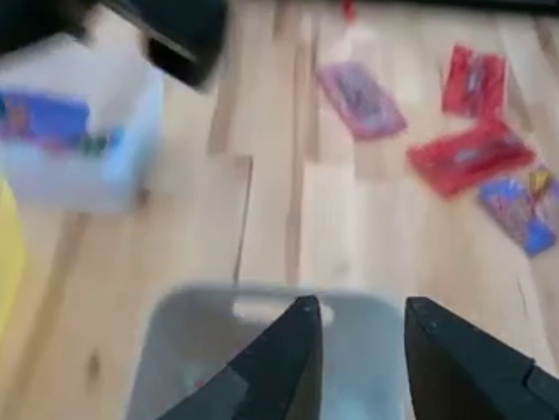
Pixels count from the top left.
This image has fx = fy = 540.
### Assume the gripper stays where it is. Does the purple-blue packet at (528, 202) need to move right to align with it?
No

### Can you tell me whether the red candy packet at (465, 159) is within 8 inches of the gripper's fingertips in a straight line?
No

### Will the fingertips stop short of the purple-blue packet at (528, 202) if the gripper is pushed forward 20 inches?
No

